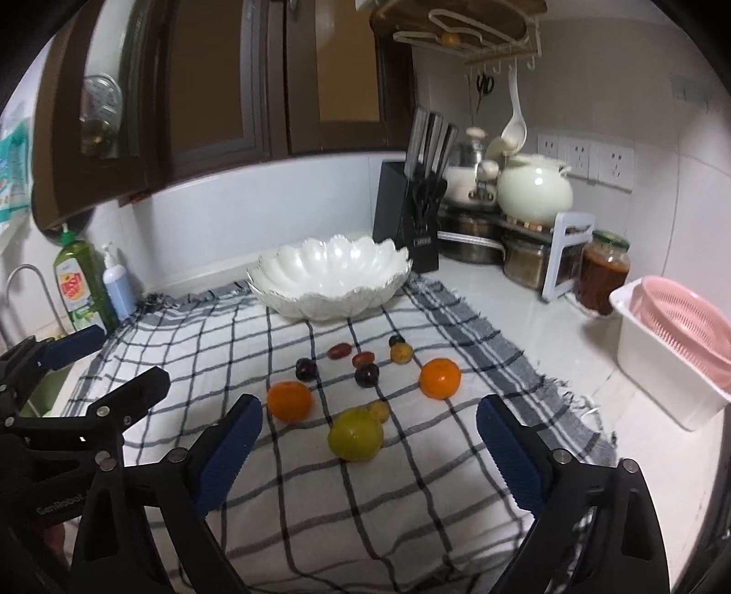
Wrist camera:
- Depth to the pale counter @ column 526, row 302, please.
A. 275 mm
B. 461 mm
C. 771 mm
- B
- Depth of the white scalloped bowl @ column 329, row 279 from the viewer?
A. 1636 mm
B. 951 mm
C. 2815 mm
D. 552 mm
- D
- In terms of depth, which comes first from the camera: the white teapot @ column 535, row 192 or the large green fruit @ column 355, row 434?
A. the large green fruit
B. the white teapot
- A
- Tell me the distance between the jar @ column 603, row 274 and the white teapot @ column 535, row 192.
A. 191 mm
B. 100 mm
- A
